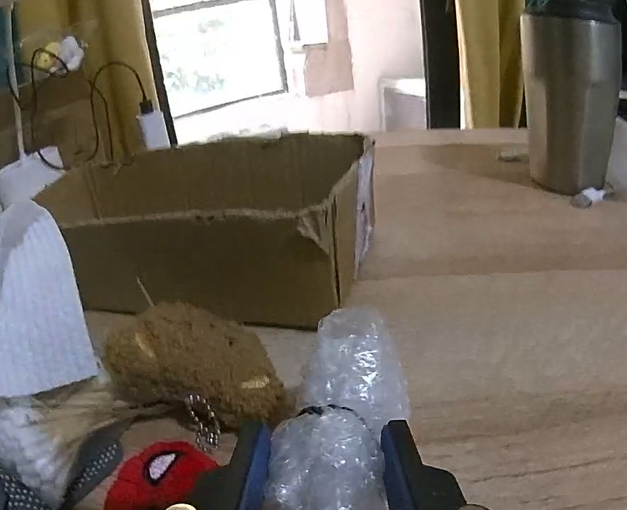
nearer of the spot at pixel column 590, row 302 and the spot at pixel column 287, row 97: the spot at pixel column 590, row 302
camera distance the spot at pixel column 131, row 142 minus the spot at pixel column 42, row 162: 16.2 cm
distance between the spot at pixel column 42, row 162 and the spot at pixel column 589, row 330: 57.1 cm
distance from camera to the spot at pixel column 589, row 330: 19.0 cm
